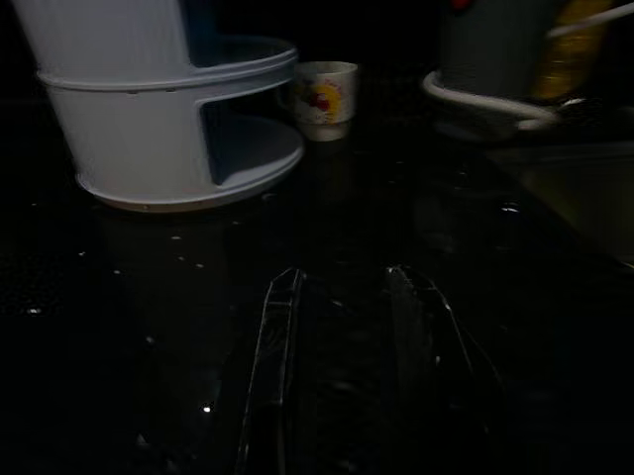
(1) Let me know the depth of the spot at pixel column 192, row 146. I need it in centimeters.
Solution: It's roughly 34.2 centimeters from the lens.
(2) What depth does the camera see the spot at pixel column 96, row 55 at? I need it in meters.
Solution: It's 0.299 meters away.
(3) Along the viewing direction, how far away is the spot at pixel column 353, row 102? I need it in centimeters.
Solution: Looks like 50.4 centimeters.
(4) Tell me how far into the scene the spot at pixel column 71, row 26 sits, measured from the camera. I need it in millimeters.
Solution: Looks like 292 millimeters.
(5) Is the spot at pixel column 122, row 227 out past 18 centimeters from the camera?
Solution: Yes
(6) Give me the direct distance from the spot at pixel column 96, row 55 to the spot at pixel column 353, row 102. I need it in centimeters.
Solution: They're about 29.4 centimeters apart.
